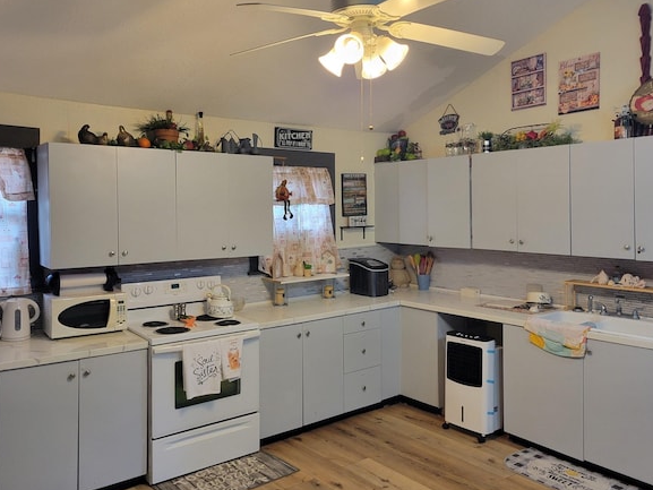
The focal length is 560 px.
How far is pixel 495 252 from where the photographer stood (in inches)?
176

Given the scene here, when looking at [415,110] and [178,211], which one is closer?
[178,211]

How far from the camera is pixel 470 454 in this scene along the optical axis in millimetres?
3593

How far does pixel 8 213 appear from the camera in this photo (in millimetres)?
3254

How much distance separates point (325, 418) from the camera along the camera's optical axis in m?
4.00

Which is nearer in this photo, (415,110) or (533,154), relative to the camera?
(533,154)

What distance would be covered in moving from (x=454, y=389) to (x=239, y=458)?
153 centimetres

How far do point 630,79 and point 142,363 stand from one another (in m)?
3.47

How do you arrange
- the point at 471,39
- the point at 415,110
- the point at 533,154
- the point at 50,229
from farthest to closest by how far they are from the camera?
1. the point at 415,110
2. the point at 533,154
3. the point at 50,229
4. the point at 471,39

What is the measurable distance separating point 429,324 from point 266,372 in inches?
51.0

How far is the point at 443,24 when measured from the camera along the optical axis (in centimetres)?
356

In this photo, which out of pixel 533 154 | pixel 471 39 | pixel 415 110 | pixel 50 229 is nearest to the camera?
pixel 471 39

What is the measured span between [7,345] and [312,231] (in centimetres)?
234

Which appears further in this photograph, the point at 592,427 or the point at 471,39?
the point at 592,427

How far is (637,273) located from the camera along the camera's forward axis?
3643mm

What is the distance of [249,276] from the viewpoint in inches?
167

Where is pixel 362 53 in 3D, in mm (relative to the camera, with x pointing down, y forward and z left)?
(-763, 2245, -144)

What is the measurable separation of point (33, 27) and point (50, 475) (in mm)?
2260

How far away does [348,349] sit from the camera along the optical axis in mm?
4103

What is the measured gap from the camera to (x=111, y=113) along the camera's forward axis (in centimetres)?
358

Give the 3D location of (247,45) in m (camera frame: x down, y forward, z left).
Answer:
(-1.19, 3.36, 0.47)

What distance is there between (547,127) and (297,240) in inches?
80.0

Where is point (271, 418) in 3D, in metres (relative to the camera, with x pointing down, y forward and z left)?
(1.13, 3.70, 0.36)
